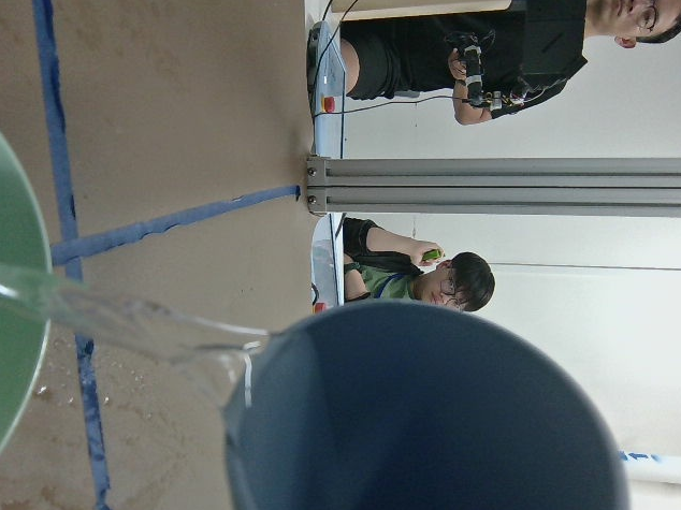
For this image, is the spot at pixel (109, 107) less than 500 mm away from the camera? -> yes
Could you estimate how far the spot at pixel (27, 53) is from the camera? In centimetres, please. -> 19.5 cm
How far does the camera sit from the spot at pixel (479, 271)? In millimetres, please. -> 1653 mm
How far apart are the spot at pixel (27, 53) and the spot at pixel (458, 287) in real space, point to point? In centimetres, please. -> 154.2 cm
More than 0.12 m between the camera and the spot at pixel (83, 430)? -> yes
